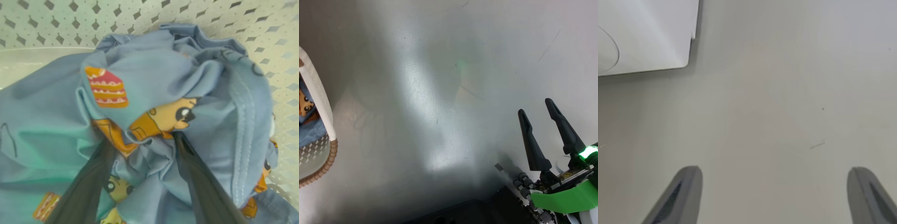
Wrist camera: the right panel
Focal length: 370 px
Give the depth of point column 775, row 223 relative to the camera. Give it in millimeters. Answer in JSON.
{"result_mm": 303}
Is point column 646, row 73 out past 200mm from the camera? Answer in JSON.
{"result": true}
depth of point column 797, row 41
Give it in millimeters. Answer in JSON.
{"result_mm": 386}
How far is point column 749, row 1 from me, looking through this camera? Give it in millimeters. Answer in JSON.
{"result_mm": 428}
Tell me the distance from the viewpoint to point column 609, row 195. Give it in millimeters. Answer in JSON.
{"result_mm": 350}
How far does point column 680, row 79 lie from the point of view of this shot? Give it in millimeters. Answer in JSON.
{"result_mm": 396}
